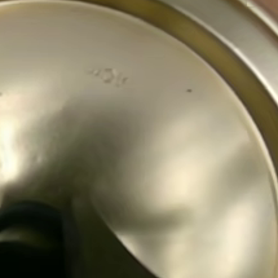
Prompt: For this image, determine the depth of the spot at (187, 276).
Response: About 14.4 cm.

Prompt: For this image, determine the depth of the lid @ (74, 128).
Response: About 14.0 cm.

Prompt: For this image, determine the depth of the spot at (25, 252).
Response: About 11.2 cm.

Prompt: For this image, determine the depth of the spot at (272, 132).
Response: About 13.9 cm.

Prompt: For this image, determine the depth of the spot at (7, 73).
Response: About 13.6 cm.

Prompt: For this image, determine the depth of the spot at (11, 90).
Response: About 13.7 cm.

